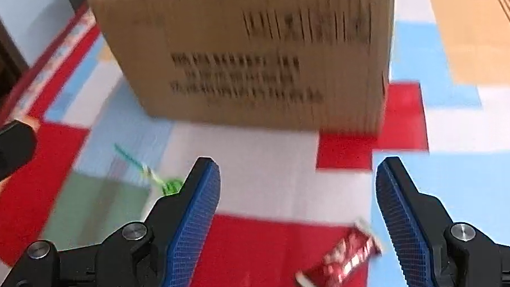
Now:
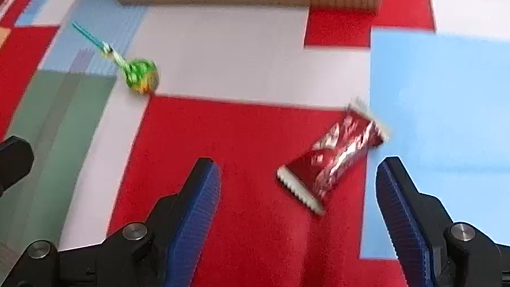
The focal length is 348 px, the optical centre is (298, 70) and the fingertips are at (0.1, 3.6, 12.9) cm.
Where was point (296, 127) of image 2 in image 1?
[310, 240]
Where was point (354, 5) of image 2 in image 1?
[358, 131]
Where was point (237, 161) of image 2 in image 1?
[260, 267]
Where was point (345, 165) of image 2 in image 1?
[351, 273]
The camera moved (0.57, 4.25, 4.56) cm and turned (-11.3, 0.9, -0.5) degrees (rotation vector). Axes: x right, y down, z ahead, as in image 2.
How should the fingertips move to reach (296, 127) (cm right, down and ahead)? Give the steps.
In image 1: (310, 240)
Lens distortion: too large to triangulate
Depth: about 20.7 cm
Right of the camera = (x - centre x) * depth / focal length = (296 - 298) * 20.7 / 348 = -0.1 cm
Down from the camera = (y - centre y) * depth / focal length = (127 - 70) * 20.7 / 348 = 3.4 cm
From the fingertips = (right, down, depth) - fingertips = (-0.1, 3.4, 20.7) - (0.1, 3.6, 12.9) = (-0.2, -0.2, 7.8) cm
Would the fingertips close on that exact spot? no
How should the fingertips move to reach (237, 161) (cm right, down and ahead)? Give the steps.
In image 1: (260, 267)
Lens distortion: too large to triangulate
Depth: about 19.8 cm
Right of the camera: about -3.6 cm
Down from the camera: about 5.4 cm
From the fingertips = (right, down, depth) - fingertips = (-3.6, 5.4, 19.8) - (0.1, 3.6, 12.9) = (-3.7, 1.8, 6.9) cm
Would the fingertips close on that exact spot? no
